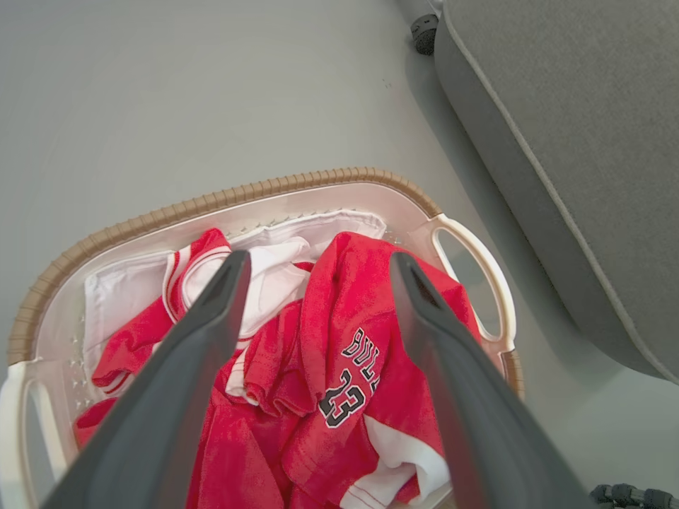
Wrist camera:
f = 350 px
**Need depth of the point at <356, 336> from the camera. Give it in m.**
0.229 metres or so.

**what depth is the point at <363, 271> at
Give it in m.**
About 0.249 metres.

**is the point at <25, 191> closer than 0.8 metres to the camera
(yes/no)**
yes

